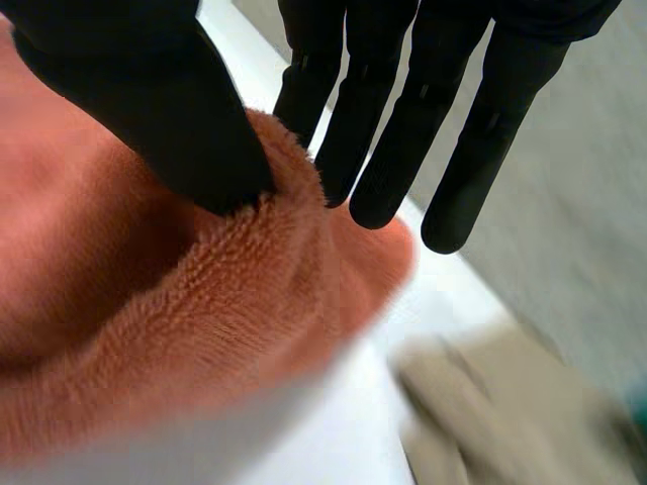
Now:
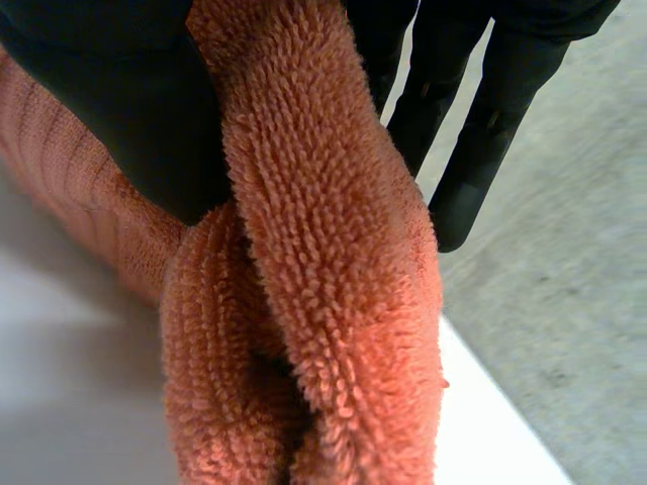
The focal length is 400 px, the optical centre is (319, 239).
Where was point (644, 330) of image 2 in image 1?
[532, 151]
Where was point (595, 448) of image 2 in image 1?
[492, 256]
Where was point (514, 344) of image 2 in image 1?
[430, 183]
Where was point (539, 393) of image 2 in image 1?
hidden
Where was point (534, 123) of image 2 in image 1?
out of view
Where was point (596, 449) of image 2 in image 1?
[493, 257]
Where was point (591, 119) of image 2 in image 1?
out of view
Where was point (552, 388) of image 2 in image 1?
hidden
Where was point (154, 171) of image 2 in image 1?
on the gripper
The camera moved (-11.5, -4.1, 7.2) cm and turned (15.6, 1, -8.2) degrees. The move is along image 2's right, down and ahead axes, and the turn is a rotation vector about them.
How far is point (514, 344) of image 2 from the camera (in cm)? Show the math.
Match in image 1: (430, 183)
Lens distortion: small
With the camera's turn undone = (430, 183) rotated by (-15.6, -1, 8.2) degrees = (422, 308)
Shift in x = 422 − 514 = -92 px
Pixels from centre = 422 − 319 = 103 px
Depth = (focal length × move right − pixels from centre × move ahead) ÷ shift = (400 × (-11.5) − 103 × 7.2) ÷ (-92) = (-4600 − 741.6) ÷ (-92) = -5341.6 ÷ (-92) = 58.1 cm
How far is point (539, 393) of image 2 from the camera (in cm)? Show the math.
Match in image 1: hidden, so can't triangulate
Estimated depth ≈ 54.4 cm
